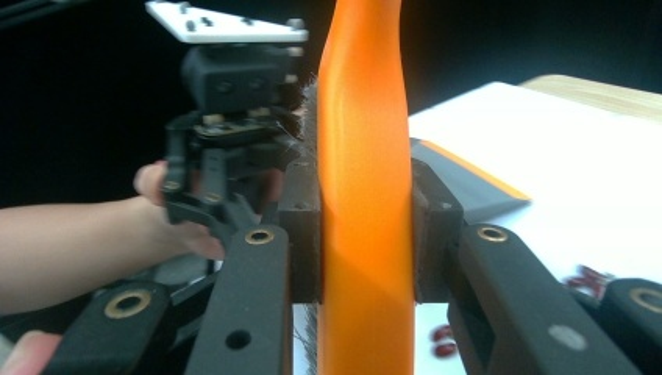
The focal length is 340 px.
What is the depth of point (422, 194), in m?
0.084
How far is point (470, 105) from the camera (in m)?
0.512
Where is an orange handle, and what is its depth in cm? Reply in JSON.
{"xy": [363, 194], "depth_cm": 8.2}
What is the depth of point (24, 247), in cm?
31.0
